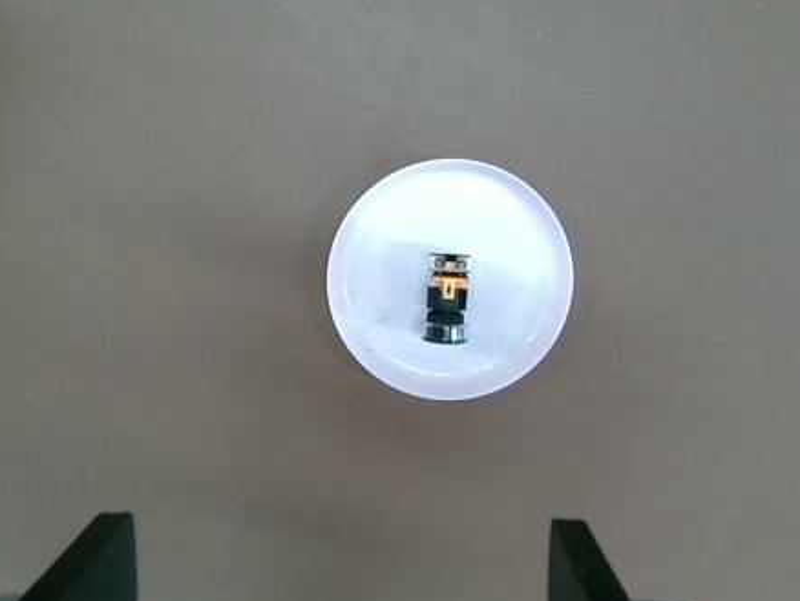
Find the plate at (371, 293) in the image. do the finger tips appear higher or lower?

The finger tips are lower in the image.

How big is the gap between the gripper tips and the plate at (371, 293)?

About 38.5 cm straight-line.

